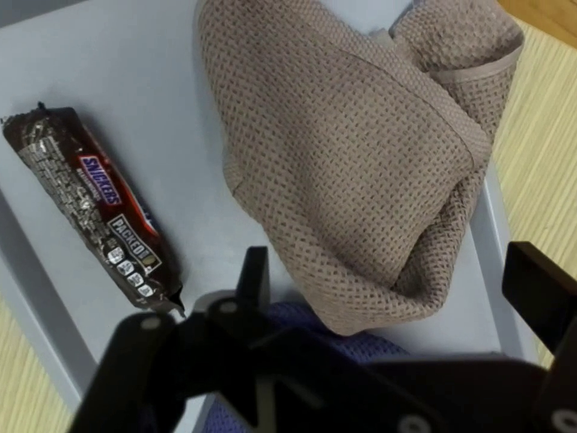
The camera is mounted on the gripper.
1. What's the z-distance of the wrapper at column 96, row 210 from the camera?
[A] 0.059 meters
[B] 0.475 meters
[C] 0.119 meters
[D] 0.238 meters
D
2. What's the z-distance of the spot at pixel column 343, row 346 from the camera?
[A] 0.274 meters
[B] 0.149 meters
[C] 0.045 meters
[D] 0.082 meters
A
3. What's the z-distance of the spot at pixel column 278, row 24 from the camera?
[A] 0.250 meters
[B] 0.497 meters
A
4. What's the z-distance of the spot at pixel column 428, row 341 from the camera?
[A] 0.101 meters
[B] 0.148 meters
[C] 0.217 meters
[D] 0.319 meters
D
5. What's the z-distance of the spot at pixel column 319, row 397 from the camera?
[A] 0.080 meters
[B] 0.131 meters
A
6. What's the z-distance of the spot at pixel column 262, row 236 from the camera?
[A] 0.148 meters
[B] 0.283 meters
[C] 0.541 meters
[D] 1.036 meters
B
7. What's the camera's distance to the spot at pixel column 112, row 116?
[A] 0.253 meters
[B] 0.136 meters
A
